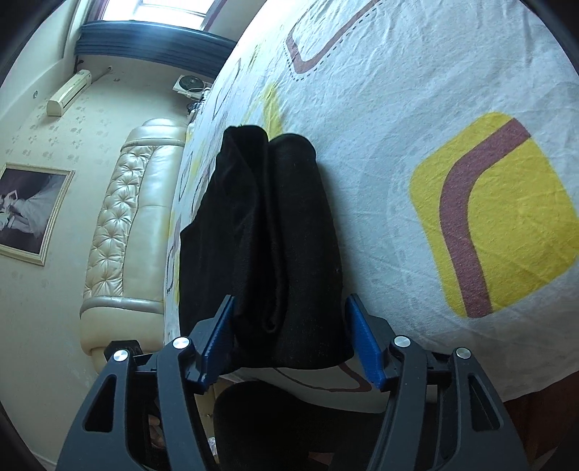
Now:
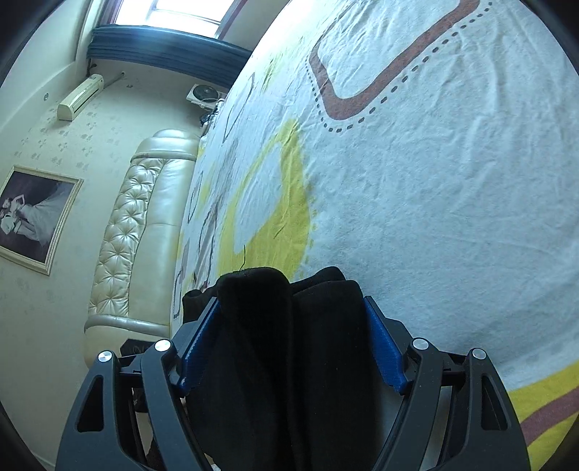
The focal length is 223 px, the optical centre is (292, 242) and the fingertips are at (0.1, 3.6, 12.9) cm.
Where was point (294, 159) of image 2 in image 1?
[273, 104]
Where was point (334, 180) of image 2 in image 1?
[298, 105]
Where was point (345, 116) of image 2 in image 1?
[306, 70]
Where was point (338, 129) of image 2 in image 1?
[302, 78]
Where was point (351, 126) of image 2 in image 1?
[309, 74]
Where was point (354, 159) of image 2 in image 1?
[310, 90]
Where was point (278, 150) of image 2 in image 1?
[261, 105]
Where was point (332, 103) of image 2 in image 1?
[299, 65]
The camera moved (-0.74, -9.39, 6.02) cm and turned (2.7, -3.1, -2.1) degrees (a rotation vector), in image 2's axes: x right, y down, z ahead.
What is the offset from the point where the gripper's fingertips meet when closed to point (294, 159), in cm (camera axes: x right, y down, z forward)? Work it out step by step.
Match in image 1: (273, 104)
Lens distortion: too large to triangulate
Estimated depth ≈ 21.4 cm
Right of the camera ≈ 0.2 cm
Down from the camera ≈ -8.4 cm
From the fingertips = (right, down, depth) - fingertips = (0.2, -8.4, 21.4) - (0.1, 3.6, 12.9) = (0.1, -12.0, 8.5) cm
Would the fingertips close on that exact spot? no
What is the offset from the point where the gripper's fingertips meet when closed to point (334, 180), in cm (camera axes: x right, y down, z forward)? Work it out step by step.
Match in image 1: (298, 105)
Lens distortion: too large to triangulate
Estimated depth ≈ 15.7 cm
Right of the camera ≈ 3.1 cm
Down from the camera ≈ -4.6 cm
From the fingertips = (right, down, depth) - fingertips = (3.1, -4.6, 15.7) - (0.1, 3.6, 12.9) = (3.0, -8.2, 2.8) cm
Would the fingertips close on that exact spot? no
